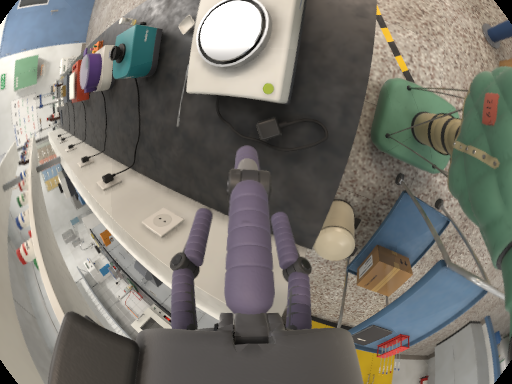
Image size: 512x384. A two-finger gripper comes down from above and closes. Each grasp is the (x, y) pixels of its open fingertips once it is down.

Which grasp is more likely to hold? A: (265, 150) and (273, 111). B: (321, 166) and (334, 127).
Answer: A

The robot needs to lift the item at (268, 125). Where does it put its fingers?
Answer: [[272, 113], [277, 152]]

